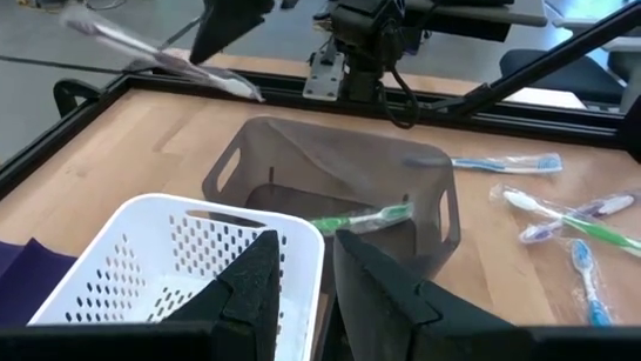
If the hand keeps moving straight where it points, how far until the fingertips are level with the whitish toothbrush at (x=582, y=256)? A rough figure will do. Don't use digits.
Twenty centimetres
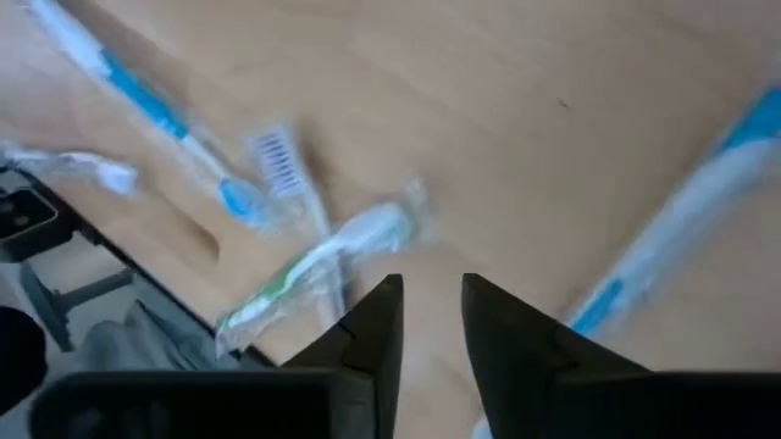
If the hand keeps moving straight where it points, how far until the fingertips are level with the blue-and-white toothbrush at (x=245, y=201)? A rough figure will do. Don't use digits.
Eight centimetres
